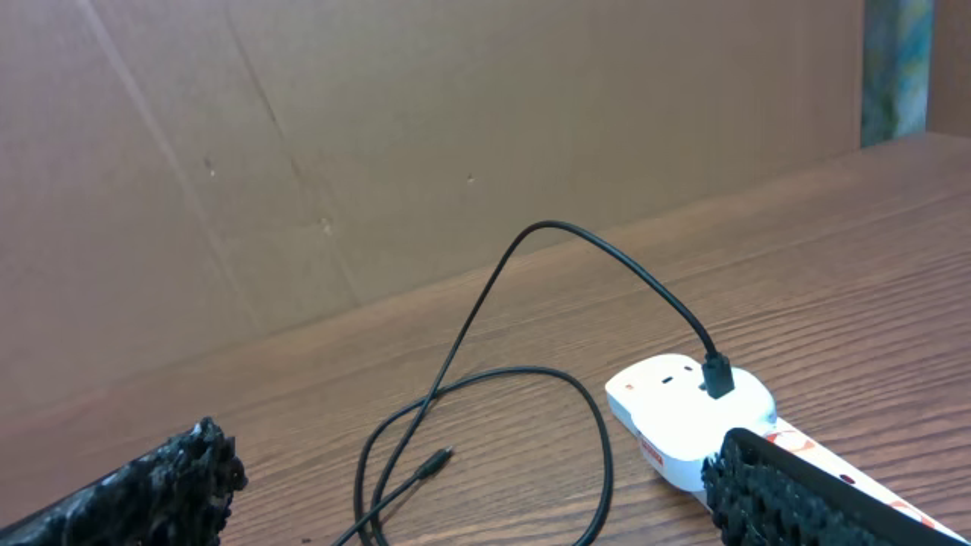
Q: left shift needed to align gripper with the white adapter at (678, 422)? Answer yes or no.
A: No
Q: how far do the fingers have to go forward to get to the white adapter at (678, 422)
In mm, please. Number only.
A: 133
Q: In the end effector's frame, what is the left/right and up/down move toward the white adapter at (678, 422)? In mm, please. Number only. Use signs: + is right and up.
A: [104, -111]
